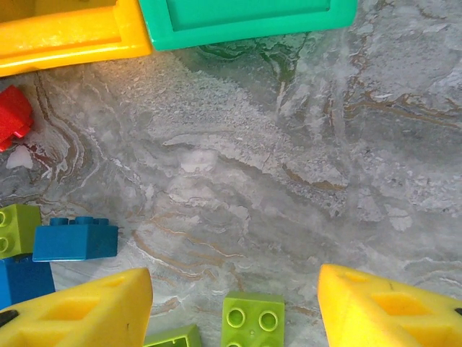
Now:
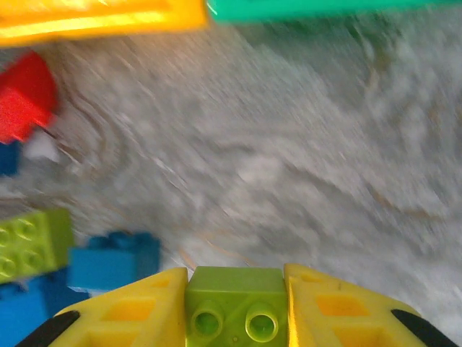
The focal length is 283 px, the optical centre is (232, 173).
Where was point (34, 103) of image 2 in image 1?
[15, 116]
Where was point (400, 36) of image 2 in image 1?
[298, 57]
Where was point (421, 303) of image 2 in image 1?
[334, 259]
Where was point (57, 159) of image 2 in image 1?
[32, 166]
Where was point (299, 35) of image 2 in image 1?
[225, 60]
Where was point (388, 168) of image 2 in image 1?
[298, 152]
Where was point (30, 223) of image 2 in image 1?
[2, 212]
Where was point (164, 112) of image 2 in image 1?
[122, 123]
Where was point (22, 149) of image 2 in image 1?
[3, 160]
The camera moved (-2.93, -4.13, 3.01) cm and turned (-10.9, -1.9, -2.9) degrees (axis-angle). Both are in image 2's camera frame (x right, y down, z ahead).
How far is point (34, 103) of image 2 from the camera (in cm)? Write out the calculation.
Match in image 1: (15, 116)
Lens distortion: small
Corrected for the turn = (15, 116) rotated by (10.9, 1.9, 2.9) degrees = (21, 48)
Disparity in y = 48 - 103 = -55 px
Pixels from centre = 48 - 173 = -125 px
Depth = (focal length · move down - pixels from centre · move ahead) / disparity = (283 · (-4.13) - (-125) · 3.01) / (-55) = (-1168.79 - (-376.25)) / (-55) = -792.54 / (-55) = 14.4 cm
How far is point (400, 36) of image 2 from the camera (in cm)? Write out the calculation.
Match in image 1: (298, 57)
Lens distortion: small
Corrected for the turn = (298, 57) rotated by (10.9, 1.9, 2.9) degrees = (323, -9)
Disparity in x = 323 - 400 = -77 px
Pixels from centre = 323 - 232 = 91 px
Depth = (focal length · move right - pixels from centre · move ahead) / disparity = (283 · (-2.93) - 91 · 3.01) / (-77) = (-829.19 - 273.91) / (-77) = -1103.1 / (-77) = 14.3 cm
